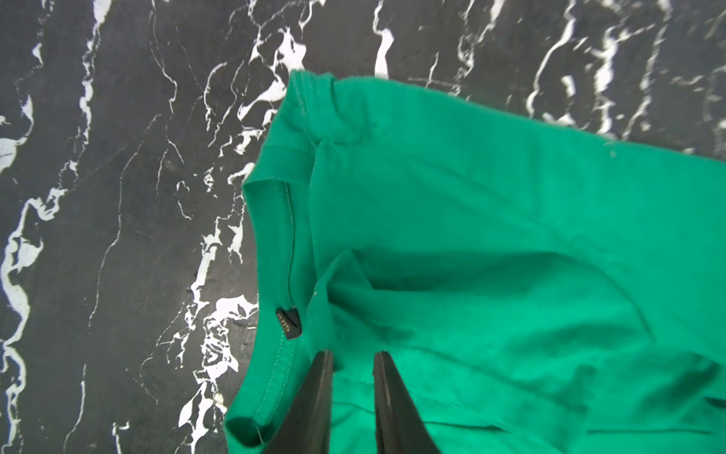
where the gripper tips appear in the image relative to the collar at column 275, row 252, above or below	below
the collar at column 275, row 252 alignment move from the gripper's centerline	left by 2 in, up by 0 in
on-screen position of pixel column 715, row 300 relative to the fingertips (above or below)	above
